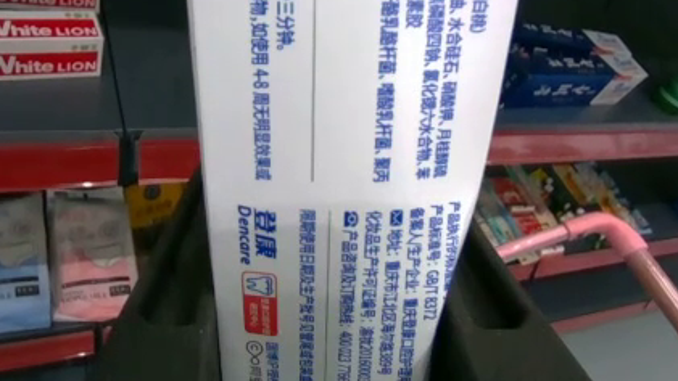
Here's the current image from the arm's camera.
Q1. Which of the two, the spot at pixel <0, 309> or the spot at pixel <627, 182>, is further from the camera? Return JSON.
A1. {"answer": "spot at pixel <627, 182>"}

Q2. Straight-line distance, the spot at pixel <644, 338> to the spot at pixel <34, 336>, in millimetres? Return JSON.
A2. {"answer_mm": 1834}

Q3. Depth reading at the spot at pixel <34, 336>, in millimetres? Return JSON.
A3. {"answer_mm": 663}

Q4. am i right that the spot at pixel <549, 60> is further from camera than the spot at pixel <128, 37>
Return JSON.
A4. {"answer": true}

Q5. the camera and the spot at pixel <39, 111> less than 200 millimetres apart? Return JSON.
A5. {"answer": false}

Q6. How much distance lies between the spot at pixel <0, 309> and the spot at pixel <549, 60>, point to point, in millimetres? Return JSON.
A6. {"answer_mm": 768}

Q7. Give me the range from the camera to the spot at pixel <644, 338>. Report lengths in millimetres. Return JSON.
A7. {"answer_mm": 1831}

